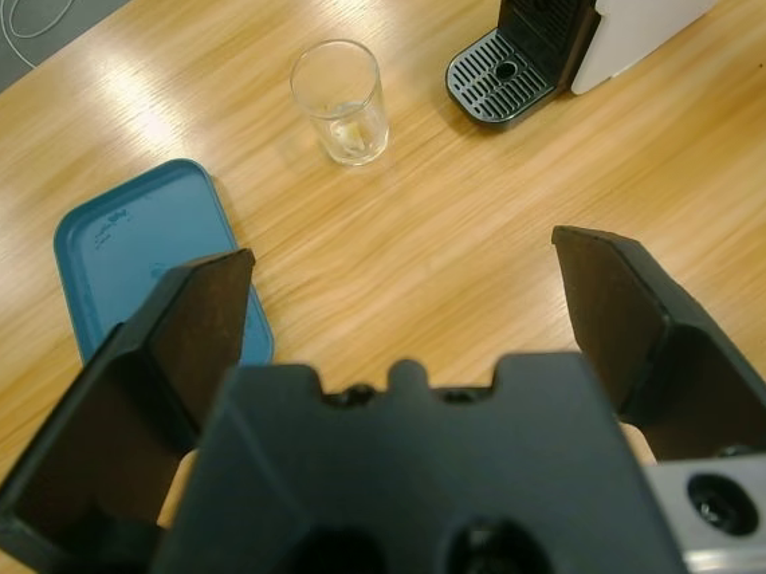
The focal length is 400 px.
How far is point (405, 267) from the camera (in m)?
0.362
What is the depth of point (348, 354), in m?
0.352
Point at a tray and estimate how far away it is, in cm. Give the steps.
Position in the image: (140, 259)
Endpoints: (65, 296), (213, 184)
Apparent span = sqrt((213 - 65)^2 + (296 - 184)^2) = 186 px
Physical span: about 17.5 cm
Distance = focal length * physical span / apparent span = 400 * 17.5 / 186 = 37.6 cm
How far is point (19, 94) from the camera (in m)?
0.446
